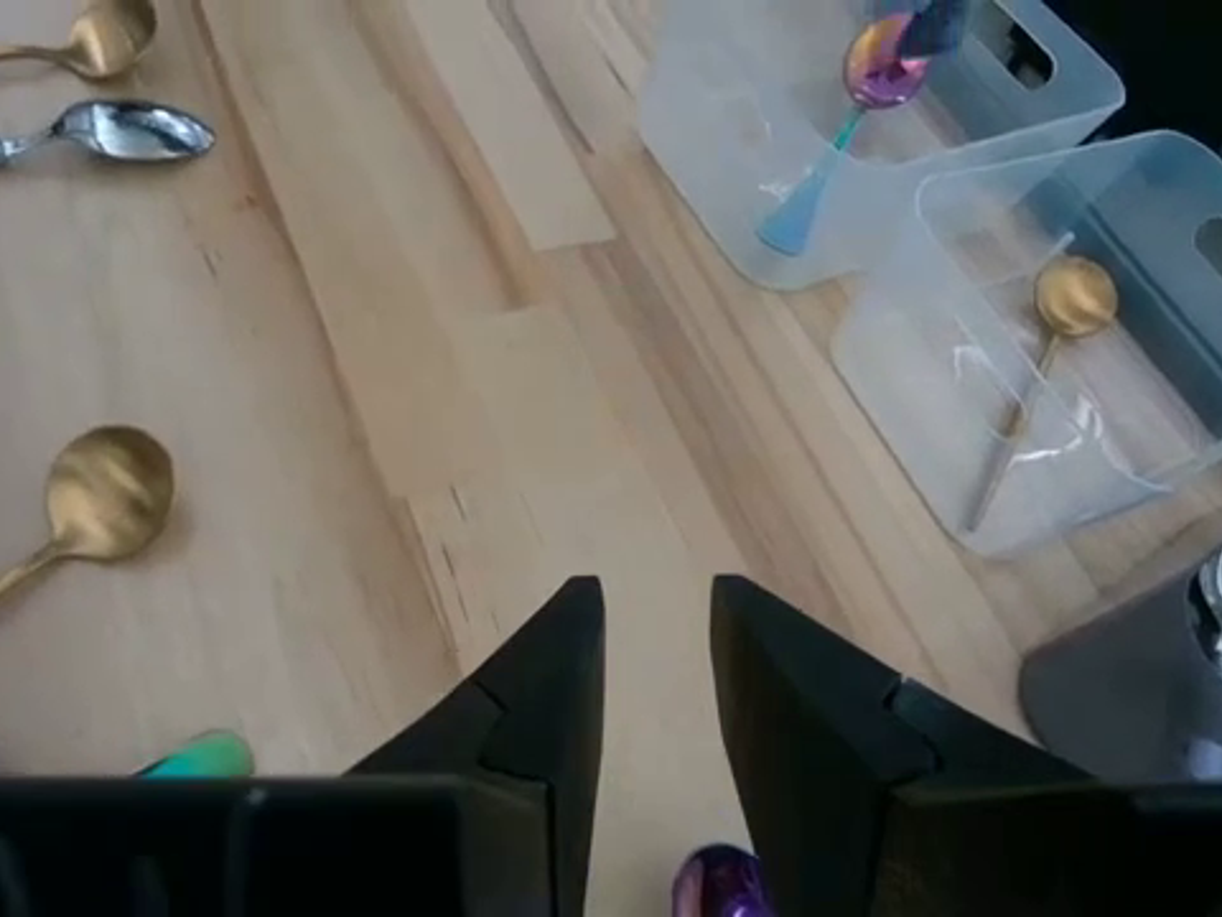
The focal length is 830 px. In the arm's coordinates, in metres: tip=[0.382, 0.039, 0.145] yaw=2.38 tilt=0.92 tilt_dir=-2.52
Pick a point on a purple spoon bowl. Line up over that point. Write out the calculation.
Purple spoon bowl: pixel (711, 882)
Going straight down, the gripper lands at: (504, 796)
Offset right in the picture ≈ 0.052 m
Offset up in the picture ≈ -0.023 m
Picture right, in the arm's axes = (cos(yaw), sin(yaw)) = (cos(2.38), sin(2.38)) = (-0.724, 0.690)
Picture up, in the arm's axes = (-sin(yaw), cos(yaw)) = (-0.690, -0.724)
Move = offset right * picture right + offset up * picture up = 0.052 * (-0.724, 0.690) + (-0.023) * (-0.690, -0.724) = (-0.022, 0.053) m
Goal = tip + move = (0.382, 0.039) + (-0.022, 0.053) = (0.360, 0.092) m
Distance to move = sqrt((-0.022)^2 + 0.053^2) = 0.057 m
Lined up before the move (within 0.02 m)? 0.057 >= 0.02, so no
